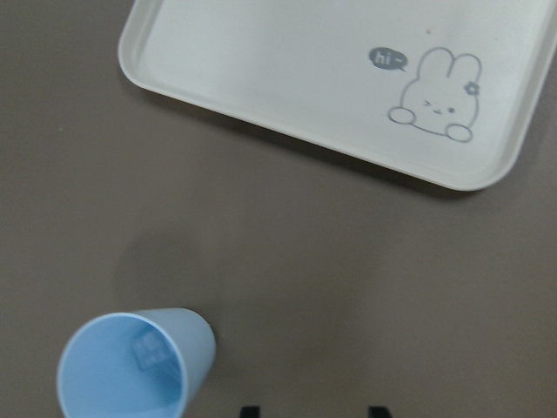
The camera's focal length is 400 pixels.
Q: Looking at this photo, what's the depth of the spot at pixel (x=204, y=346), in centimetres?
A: 27.0 centimetres
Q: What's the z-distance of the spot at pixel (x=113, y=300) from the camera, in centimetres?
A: 31.4 centimetres
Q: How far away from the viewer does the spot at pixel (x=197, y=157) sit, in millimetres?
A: 314 millimetres
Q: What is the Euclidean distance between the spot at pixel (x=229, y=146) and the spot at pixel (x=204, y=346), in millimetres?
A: 146 millimetres
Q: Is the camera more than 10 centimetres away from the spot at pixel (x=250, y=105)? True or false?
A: true
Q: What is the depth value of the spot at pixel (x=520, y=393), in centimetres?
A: 26.5 centimetres
